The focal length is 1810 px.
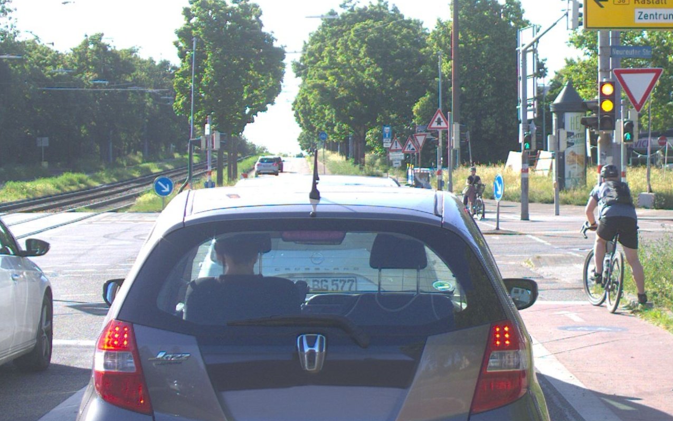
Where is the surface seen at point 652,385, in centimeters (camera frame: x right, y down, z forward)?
(243, 134, 1383)

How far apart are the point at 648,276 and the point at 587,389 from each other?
30.5 ft

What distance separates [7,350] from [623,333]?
7.79 m

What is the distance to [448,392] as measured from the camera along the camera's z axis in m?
5.92

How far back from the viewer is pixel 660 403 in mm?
12723

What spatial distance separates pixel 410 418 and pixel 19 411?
678cm

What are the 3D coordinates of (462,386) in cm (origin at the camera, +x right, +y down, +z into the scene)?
(41, 57, 590)

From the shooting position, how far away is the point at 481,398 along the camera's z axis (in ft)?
19.4

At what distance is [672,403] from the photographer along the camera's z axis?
12729 millimetres

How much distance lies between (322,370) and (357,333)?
4.96 ft

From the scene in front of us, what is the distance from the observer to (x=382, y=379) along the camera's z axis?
19.5ft

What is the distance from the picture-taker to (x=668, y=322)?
64.2 ft

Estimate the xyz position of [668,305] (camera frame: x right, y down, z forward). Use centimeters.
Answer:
(385, 109, 2088)

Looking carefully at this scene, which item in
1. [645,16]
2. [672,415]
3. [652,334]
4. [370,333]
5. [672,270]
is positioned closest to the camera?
[370,333]

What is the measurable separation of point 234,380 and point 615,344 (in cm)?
1210

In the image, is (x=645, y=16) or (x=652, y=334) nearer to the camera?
(x=652, y=334)

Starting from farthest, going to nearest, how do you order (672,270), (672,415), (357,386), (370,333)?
1. (672,270)
2. (672,415)
3. (370,333)
4. (357,386)

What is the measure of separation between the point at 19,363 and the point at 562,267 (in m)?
19.0

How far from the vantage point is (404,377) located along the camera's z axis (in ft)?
19.6

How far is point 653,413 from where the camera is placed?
12.1 m

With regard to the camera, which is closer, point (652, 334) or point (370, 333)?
point (370, 333)

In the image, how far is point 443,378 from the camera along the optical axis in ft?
19.6
